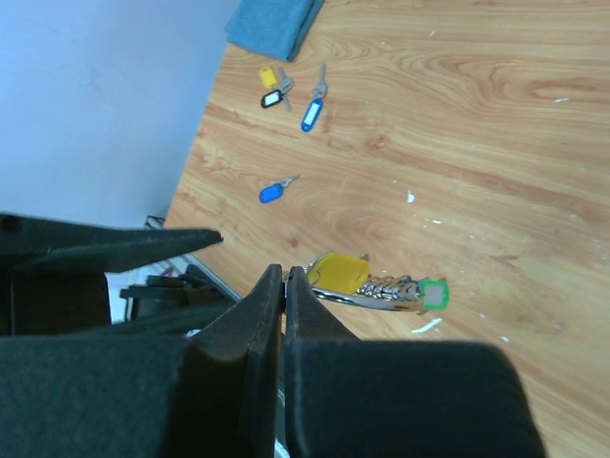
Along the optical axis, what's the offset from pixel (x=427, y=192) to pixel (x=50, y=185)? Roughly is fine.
0.26 metres
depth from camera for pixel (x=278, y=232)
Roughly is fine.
0.53 metres
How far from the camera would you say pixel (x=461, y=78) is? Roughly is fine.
0.39 metres
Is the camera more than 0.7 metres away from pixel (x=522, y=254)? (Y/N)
N
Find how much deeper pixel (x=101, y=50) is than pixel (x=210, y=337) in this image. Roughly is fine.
0.55 metres
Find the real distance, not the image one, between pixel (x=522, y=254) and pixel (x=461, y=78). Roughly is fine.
0.19 metres
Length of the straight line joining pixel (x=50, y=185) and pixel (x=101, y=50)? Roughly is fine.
0.25 metres
